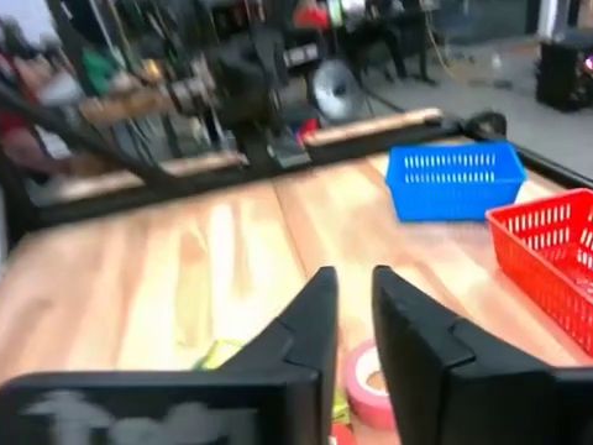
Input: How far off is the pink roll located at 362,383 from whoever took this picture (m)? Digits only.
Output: 0.276
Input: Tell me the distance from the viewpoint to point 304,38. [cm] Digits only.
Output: 44.8
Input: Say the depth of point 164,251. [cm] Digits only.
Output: 52.0
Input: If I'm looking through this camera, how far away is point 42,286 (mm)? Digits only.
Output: 495
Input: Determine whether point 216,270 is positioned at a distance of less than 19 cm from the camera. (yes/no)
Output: no
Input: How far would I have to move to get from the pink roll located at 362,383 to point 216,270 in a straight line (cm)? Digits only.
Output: 24.1
